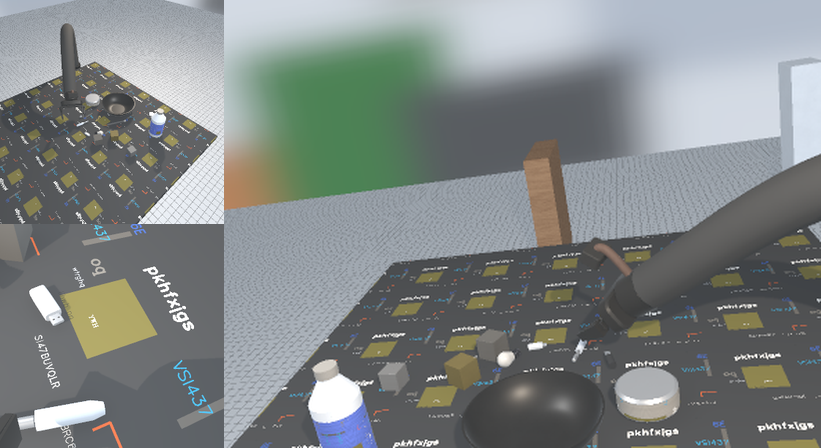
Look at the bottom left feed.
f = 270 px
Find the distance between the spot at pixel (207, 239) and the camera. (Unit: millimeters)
That's 248 millimeters.

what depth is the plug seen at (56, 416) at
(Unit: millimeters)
It's 143 millimeters away.

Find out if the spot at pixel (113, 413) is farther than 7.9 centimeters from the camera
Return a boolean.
True

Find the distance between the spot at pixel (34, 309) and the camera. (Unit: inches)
Roughly 7.5 inches.

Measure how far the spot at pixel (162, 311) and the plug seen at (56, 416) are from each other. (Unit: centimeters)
Approximately 10.7 centimeters.

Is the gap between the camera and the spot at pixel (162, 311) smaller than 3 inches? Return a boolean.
False

